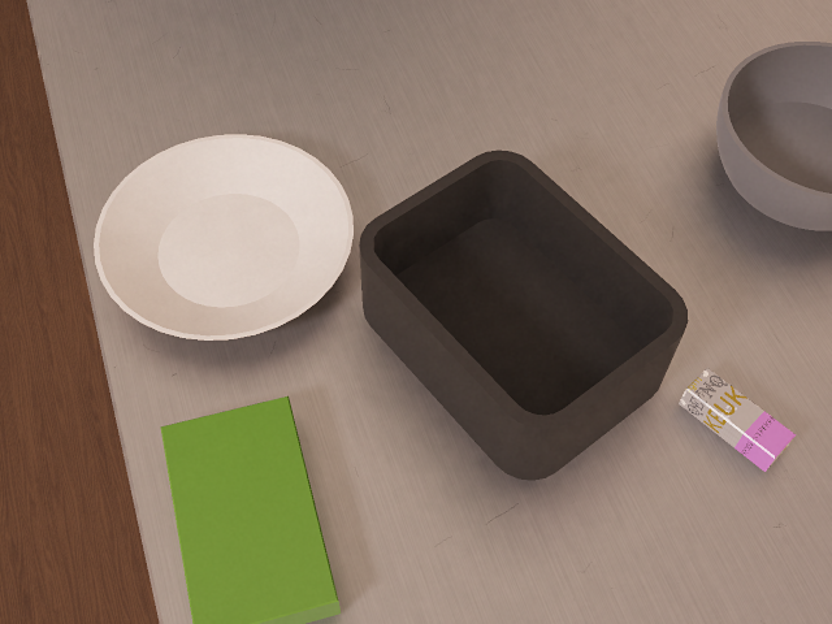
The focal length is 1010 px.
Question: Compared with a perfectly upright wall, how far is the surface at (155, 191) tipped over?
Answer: about 58 deg

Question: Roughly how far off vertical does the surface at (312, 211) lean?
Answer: about 59 deg

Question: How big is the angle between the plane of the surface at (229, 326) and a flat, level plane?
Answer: about 32 deg

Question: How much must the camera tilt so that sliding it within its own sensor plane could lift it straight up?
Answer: about 57 deg

